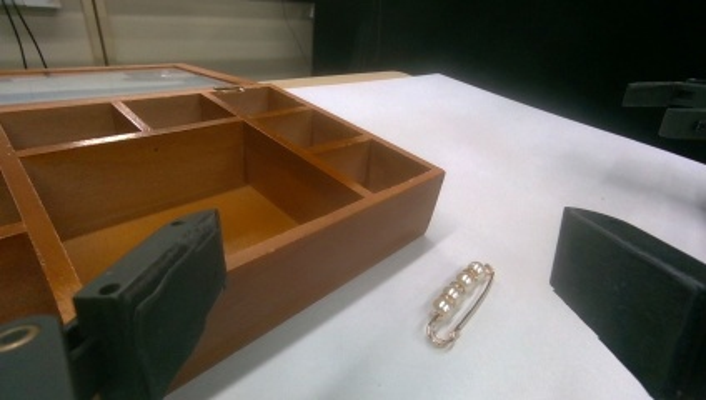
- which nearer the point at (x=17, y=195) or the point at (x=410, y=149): point at (x=17, y=195)
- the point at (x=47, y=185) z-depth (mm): 184
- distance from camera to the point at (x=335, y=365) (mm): 164
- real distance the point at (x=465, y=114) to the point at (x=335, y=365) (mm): 432
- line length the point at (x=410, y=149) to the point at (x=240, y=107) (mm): 173
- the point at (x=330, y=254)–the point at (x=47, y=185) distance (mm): 150
